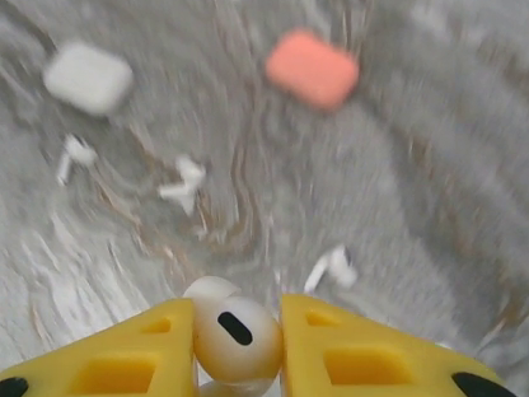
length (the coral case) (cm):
6
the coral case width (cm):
4
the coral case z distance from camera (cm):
33
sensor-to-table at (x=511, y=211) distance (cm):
29
